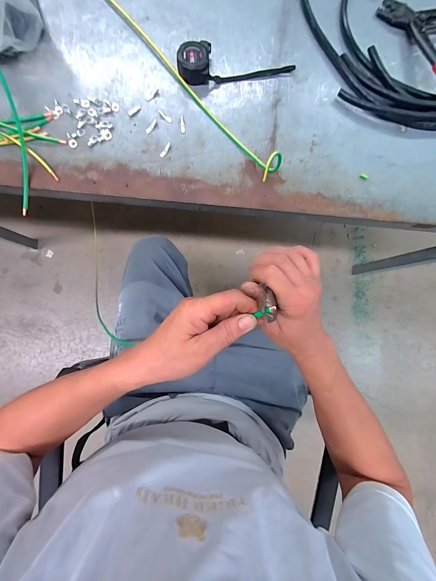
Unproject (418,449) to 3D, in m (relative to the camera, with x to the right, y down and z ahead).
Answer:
(0.855, 0.680, 1.037)

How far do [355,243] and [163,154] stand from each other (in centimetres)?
97.6

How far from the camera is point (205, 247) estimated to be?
1.085m

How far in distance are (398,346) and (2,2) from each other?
1.486 m

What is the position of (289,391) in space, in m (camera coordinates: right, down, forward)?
(0.153, 0.217, 0.520)

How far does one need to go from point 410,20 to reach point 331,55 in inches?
6.97

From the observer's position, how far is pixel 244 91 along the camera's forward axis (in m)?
0.466

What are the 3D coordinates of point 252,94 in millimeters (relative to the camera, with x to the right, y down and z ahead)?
(66, -376, 466)

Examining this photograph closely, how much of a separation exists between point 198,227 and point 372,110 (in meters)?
0.735

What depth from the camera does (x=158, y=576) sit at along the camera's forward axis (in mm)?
178

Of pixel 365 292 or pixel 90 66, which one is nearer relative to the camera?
pixel 90 66

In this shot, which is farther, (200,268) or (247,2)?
(200,268)

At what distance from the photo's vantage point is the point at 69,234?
1.056m

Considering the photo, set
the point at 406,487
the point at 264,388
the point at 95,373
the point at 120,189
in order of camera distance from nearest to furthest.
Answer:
the point at 95,373 < the point at 406,487 < the point at 120,189 < the point at 264,388

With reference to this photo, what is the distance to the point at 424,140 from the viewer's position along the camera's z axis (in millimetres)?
477

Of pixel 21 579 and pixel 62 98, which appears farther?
pixel 62 98

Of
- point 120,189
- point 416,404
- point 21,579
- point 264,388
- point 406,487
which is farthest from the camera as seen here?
point 416,404

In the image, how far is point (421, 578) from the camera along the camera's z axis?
227 millimetres

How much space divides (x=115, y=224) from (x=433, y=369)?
5.019ft

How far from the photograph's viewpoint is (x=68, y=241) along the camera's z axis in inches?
41.61

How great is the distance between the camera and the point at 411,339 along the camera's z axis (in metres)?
1.066

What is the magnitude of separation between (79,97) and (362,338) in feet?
3.966

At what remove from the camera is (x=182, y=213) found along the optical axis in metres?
1.092
